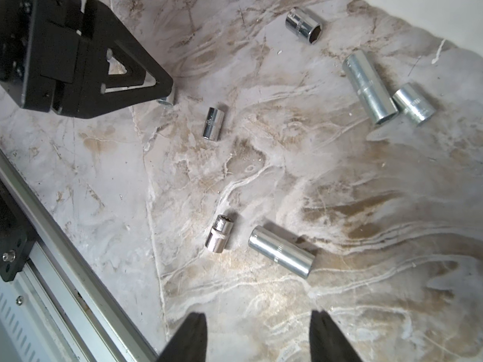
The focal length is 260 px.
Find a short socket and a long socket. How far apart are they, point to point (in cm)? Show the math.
Short socket: pixel (219, 233), depth: about 20.4 cm
Long socket: pixel (280, 251), depth: about 18.3 cm
Difference in the image plane: about 4.7 cm
Depth difference = 20.4 - 18.3 = 2.1 cm
Distance = sqrt(difference in the image plane^2 + depth difference^2) = sqrt(4.7^2 + 2.1^2) = 5.1 cm
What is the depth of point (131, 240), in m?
0.258
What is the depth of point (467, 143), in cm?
15.9
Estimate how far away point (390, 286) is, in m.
0.169
